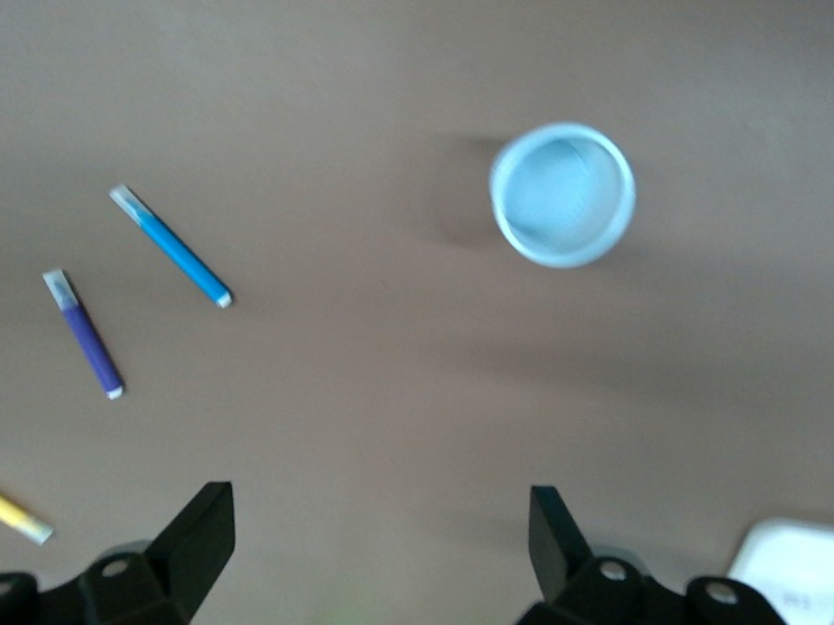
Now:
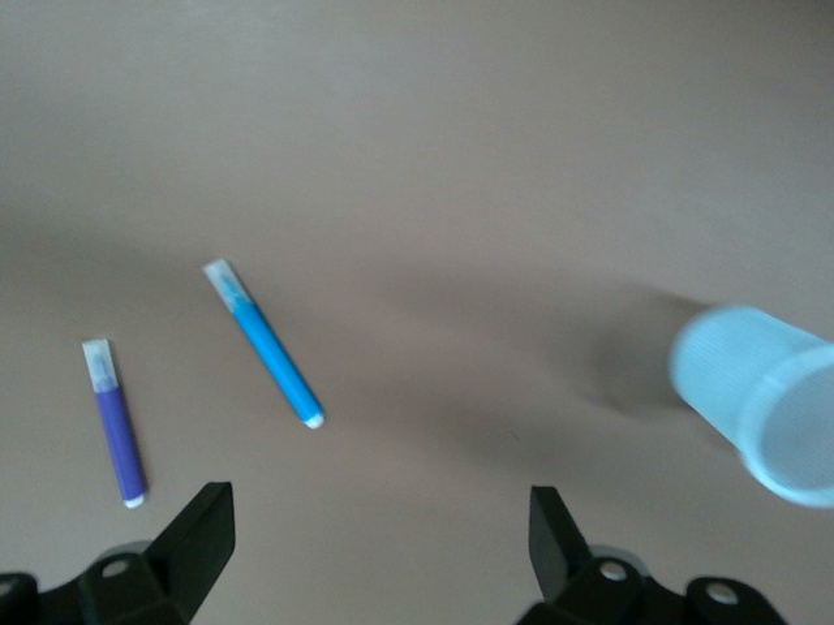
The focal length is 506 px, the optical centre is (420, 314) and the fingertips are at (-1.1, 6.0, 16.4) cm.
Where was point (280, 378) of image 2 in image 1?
[187, 269]
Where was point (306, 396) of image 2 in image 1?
[213, 281]
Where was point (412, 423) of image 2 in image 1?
[299, 288]
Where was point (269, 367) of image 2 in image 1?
[177, 263]
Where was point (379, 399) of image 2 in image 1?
[268, 273]
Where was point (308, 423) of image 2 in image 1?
[219, 303]
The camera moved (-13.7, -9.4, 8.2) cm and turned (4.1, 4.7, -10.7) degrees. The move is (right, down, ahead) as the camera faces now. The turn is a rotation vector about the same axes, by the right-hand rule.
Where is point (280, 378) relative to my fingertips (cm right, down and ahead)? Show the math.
Same point in image 1: (187, 269)
Lens distortion: small
Corrected for the turn = (187, 269) rotated by (-4.1, -4.7, 10.7) degrees = (146, 256)
Disparity in x = 146 - 280 = -134 px
Pixels from centre = 146 - 420 = -274 px
Depth = (focal length × move right - pixels from centre × move ahead) / disparity = (506 × (-13.7) - (-274) × 8.2) / (-134) = (-6932.2 - (-2246.8)) / (-134) = -4685.4 / (-134) = 35.0 cm
Right of the camera = (x - centre x) × depth / focal length = (280 - 420) × 35.0 / 506 = -9.7 cm
Down from the camera = (y - centre y) × depth / focal length = (378 - 314) × 35.0 / 506 = 4.4 cm
Offset = (right, down, depth) - fingertips = (-9.7, 4.4, 35.0) - (-1.1, 6.0, 16.4) = (-8.6, -1.6, 18.6) cm
Between the fingers? no
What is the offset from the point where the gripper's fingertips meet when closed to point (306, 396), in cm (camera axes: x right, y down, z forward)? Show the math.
Same point in image 1: (213, 281)
Lens distortion: small
Corrected for the turn = (213, 281) rotated by (-4.1, -4.7, 10.7) degrees = (171, 273)
Disparity in x = 171 - 306 = -135 px
Pixels from centre = 171 - 420 = -249 px
Depth = (focal length × move right - pixels from centre × move ahead) / disparity = (506 × (-13.7) - (-249) × 8.2) / (-135) = (-6932.2 - (-2041.8)) / (-135) = -4890.4 / (-135) = 36.2 cm
Right of the camera = (x - centre x) × depth / focal length = (306 - 420) × 36.2 / 506 = -8.2 cm
Down from the camera = (y - centre y) × depth / focal length = (396 - 314) × 36.2 / 506 = 5.9 cm
Offset = (right, down, depth) - fingertips = (-8.2, 5.9, 36.2) - (-1.1, 6.0, 16.4) = (-7.1, -0.1, 19.8) cm
Between the fingers? no
